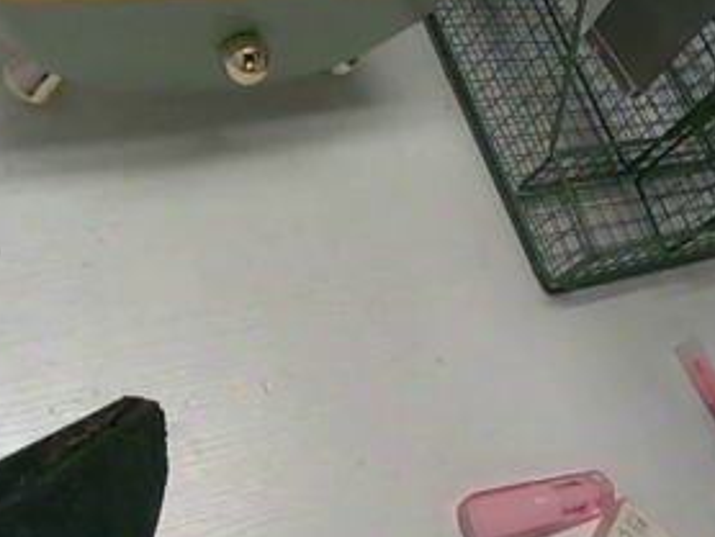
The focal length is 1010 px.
Prompt: depth check: the spot at pixel [585, 163] beyond the spot at pixel [505, 358]? Answer yes or no.
Response: Yes.

Prompt: depth of the spot at pixel [232, 240]
Response: Around 19.2 inches.

Prompt: What's the 3D distance the spot at pixel [469, 39] to the spot at pixel [513, 199]?
Response: Around 4.4 inches.

Prompt: depth from camera for the spot at pixel [631, 391]
Response: Around 21.1 inches.

Prompt: How far into the scene is the spot at pixel [469, 39], counting from the camera?
Response: Around 23.9 inches.

Prompt: Need depth of the spot at pixel [453, 368] from the camera.
Response: Around 19.7 inches.

Prompt: Is the separation between the spot at pixel [513, 199] and the camera under 50 inches? Answer yes or no.
Response: Yes.

